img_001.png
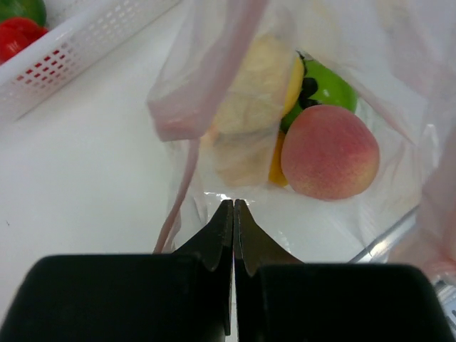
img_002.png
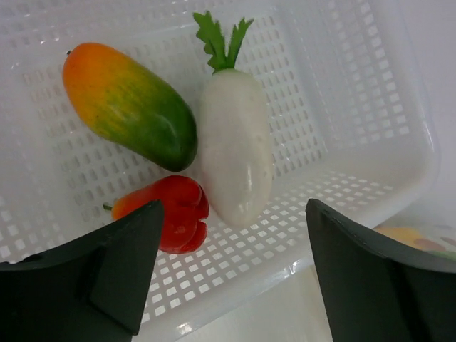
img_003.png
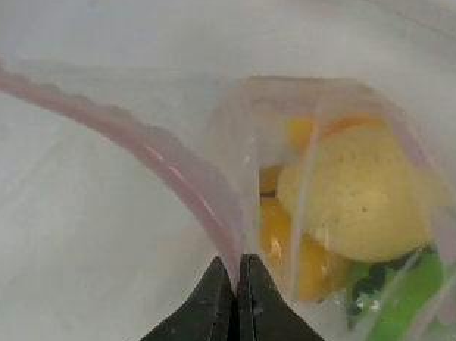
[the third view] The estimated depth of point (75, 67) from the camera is 18.3 inches.
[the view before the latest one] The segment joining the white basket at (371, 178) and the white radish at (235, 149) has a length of 5.5 inches.
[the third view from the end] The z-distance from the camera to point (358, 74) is 13.1 inches.
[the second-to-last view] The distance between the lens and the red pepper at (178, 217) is 7.9 inches.
